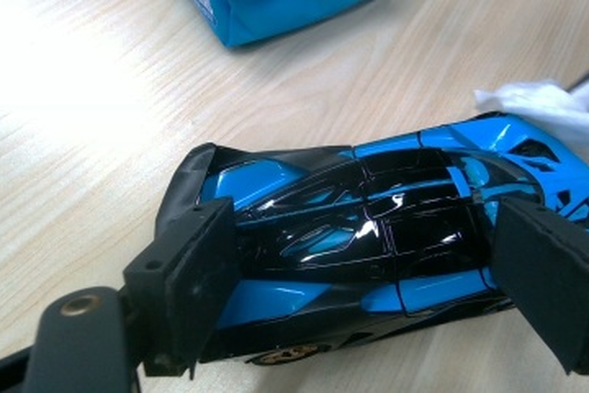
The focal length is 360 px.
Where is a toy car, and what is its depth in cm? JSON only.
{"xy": [367, 216], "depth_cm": 9.3}
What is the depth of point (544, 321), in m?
0.074
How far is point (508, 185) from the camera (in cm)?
10.0
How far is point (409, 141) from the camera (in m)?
0.115
